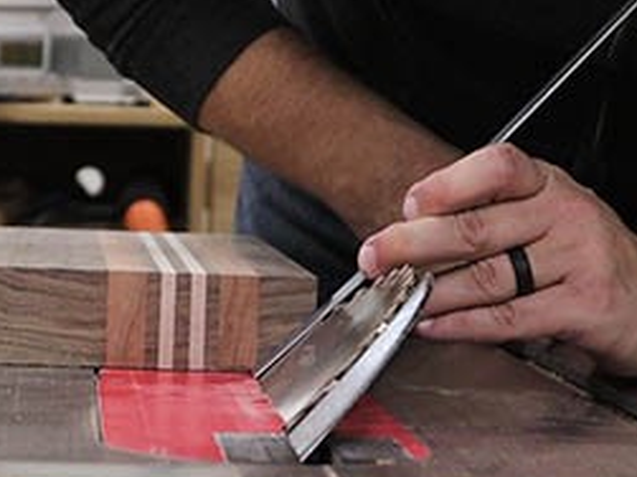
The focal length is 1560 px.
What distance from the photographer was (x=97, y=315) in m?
0.87

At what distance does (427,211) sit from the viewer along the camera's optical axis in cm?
84

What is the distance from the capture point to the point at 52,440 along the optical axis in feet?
2.19

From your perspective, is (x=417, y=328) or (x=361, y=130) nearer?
(x=417, y=328)

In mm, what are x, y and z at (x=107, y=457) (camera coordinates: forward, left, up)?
(640, 87, -91)

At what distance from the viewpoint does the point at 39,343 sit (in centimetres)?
87

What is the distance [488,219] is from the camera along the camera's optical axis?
0.86m

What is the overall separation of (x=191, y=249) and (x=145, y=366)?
0.18 meters

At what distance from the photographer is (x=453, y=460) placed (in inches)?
26.7

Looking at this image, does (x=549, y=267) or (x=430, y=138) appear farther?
(x=430, y=138)

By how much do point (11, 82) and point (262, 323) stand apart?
5.84ft

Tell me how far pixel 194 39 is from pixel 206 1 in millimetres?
32

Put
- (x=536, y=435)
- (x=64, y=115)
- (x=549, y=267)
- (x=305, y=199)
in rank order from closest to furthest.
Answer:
(x=536, y=435) < (x=549, y=267) < (x=305, y=199) < (x=64, y=115)

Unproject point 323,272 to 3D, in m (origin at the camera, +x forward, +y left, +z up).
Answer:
(1.41, 0.00, -0.03)

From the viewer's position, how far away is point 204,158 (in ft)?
8.71

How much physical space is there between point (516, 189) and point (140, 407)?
0.80 feet

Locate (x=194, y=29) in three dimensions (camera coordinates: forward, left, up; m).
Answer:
(1.15, 0.09, 0.15)

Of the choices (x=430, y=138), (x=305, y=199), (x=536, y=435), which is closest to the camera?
(x=536, y=435)

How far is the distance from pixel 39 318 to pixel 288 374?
16 centimetres

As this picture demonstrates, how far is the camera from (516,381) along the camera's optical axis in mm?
917

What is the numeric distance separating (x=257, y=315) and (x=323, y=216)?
20.3 inches

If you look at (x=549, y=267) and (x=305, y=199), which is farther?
(x=305, y=199)

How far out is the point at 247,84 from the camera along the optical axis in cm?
113
